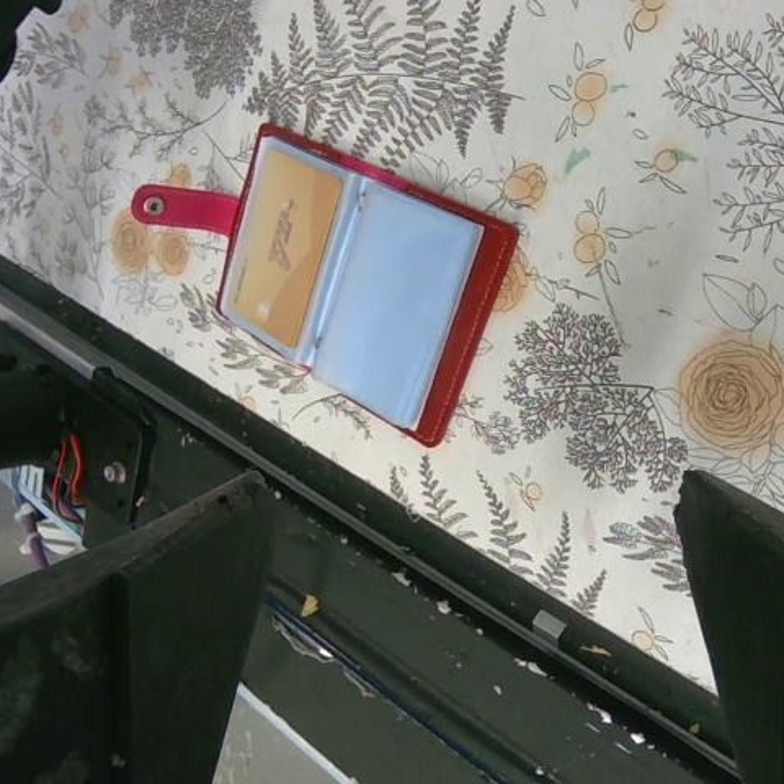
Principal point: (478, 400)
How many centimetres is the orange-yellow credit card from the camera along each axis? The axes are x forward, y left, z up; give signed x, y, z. (33.6, 8.7, 9.9)
